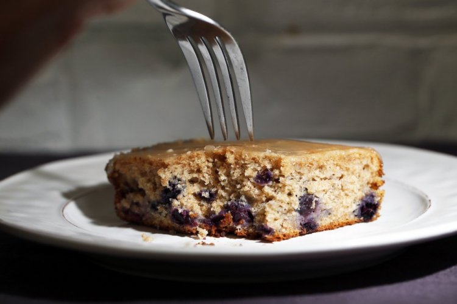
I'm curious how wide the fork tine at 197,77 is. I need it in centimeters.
0.4 centimetres
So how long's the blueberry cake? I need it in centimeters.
10.1 centimetres
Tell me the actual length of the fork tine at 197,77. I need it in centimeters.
4.4 centimetres
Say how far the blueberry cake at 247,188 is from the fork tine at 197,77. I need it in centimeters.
5.3 centimetres
